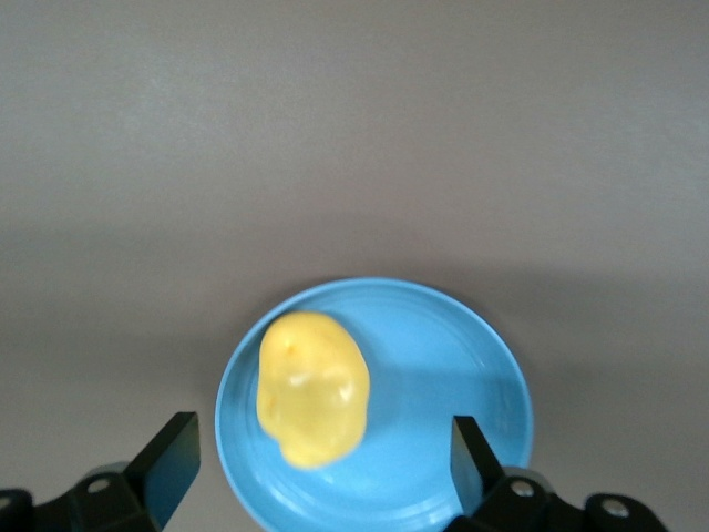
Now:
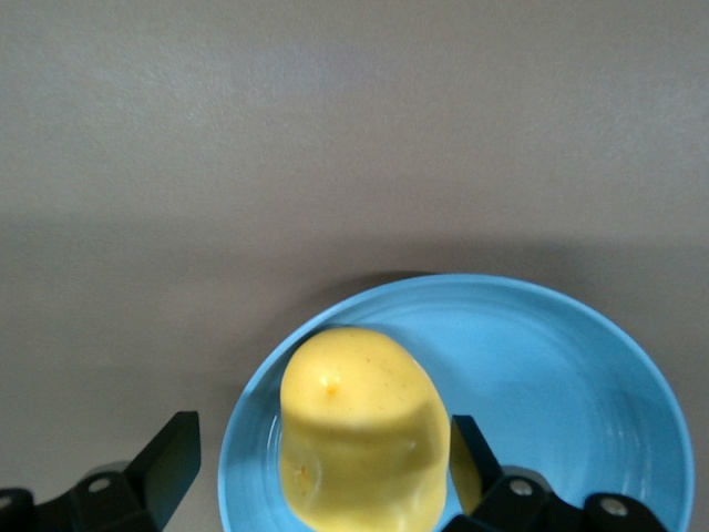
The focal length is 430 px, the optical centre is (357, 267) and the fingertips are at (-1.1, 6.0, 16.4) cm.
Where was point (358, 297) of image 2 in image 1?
[315, 290]
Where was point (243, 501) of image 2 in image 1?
[231, 429]
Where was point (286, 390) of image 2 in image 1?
[262, 350]
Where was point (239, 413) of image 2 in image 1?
[231, 368]
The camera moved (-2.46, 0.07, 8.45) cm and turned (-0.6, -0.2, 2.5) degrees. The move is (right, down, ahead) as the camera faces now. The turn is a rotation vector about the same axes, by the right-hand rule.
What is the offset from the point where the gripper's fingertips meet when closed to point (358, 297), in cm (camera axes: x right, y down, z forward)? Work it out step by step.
Match in image 1: (315, 290)
Lens distortion: small
With the camera's turn undone = (315, 290) rotated by (0.6, 0.2, -2.5) degrees = (317, 287)
Disparity in x = 317 - 358 = -41 px
Pixels from centre = 317 - 357 = -40 px
Depth = (focal length · move right - pixels from centre · move ahead) / disparity = (430 · (-2.46) - (-40) · 8.45) / (-41) = (-1057.8 - (-338)) / (-41) = -719.8 / (-41) = 17.6 cm
Right of the camera = (x - centre x) · depth / focal length = (358 - 357) · 17.6 / 430 = 0.0 cm
Down from the camera = (y - centre y) · depth / focal length = (297 - 267) · 17.6 / 430 = 1.2 cm
From the fingertips = (right, down, depth) - fingertips = (0.0, 1.2, 17.6) - (-1.1, 6.0, 16.4) = (1.1, -4.8, 1.2) cm
Between the fingers? no
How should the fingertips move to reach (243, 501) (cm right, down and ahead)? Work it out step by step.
Match in image 1: (231, 429)
Lens distortion: small
With the camera's turn undone = (231, 429) rotated by (0.6, 0.2, -2.5) degrees = (240, 429)
Disparity in y = 429 - 501 = -72 px
Pixels from centre = 429 - 267 = 162 px
Depth = (focal length · move down - pixels from centre · move ahead) / disparity = (430 · 0.07 - 162 · 8.45) / (-72) = (30.1 - 1368.9) / (-72) = -1338.8 / (-72) = 18.6 cm
Right of the camera = (x - centre x) · depth / focal length = (243 - 357) · 18.6 / 430 = -4.9 cm
Down from the camera = (y - centre y) · depth / focal length = (501 - 267) · 18.6 / 430 = 10.1 cm
From the fingertips = (right, down, depth) - fingertips = (-4.9, 10.1, 18.6) - (-1.1, 6.0, 16.4) = (-3.8, 4.1, 2.2) cm
Between the fingers? no
